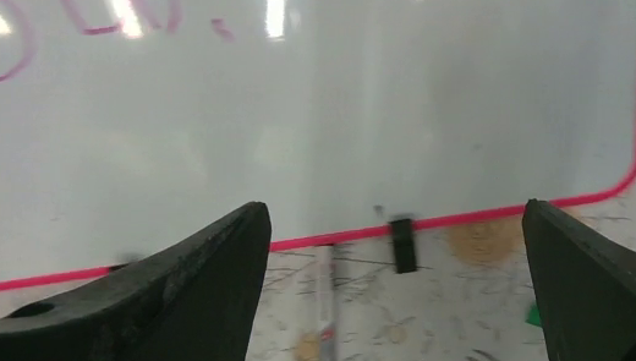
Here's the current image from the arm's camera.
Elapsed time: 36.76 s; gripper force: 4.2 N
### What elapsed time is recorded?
36.76 s

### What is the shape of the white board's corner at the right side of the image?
Rounded

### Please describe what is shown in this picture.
The picture shows a glossy white board with a pink border and pink markings, resting on a speckled surface and viewed between dark gripper fingers.

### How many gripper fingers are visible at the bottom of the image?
Two

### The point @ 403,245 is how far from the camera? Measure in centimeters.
roughly 28.4 cm

